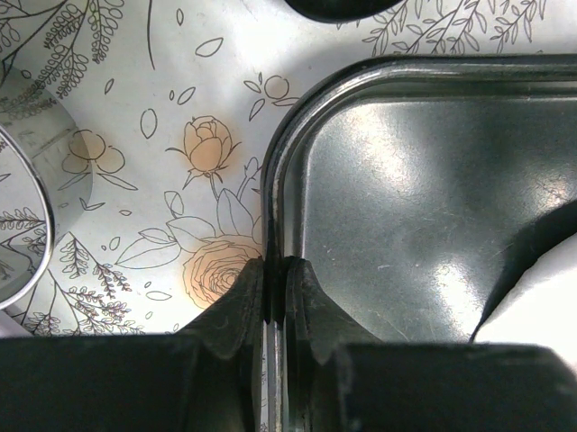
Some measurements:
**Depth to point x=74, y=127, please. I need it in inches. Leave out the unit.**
4.8

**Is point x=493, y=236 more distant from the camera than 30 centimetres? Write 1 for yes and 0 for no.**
0

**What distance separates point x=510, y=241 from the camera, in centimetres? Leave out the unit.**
16.2

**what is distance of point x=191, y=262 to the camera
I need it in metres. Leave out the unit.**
0.151

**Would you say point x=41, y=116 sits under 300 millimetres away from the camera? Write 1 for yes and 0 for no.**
1

